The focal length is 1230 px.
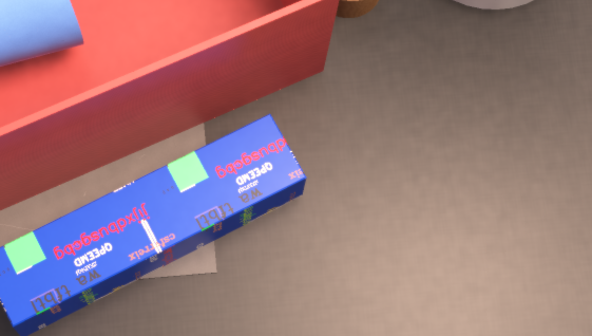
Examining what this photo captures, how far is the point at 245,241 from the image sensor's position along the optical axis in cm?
78.7

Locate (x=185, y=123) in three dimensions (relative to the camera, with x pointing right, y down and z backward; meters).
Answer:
(-0.071, -0.029, -0.791)

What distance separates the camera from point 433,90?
2.712 feet

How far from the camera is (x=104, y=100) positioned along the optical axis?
69.5 centimetres

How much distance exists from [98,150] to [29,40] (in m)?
0.080

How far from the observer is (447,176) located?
0.809m

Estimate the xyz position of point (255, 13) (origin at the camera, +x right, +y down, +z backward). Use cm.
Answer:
(-2.7, -10.4, -83.0)

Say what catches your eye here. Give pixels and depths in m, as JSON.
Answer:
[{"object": "box", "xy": [144, 225], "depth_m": 0.742}]

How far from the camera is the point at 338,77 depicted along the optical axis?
0.825m

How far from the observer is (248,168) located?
2.484ft

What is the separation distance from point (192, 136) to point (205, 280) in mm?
96

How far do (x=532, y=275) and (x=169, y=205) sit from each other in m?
0.236

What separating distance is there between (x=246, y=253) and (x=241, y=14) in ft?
0.538

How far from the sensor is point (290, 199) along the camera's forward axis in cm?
78.8

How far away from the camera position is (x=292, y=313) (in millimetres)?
775
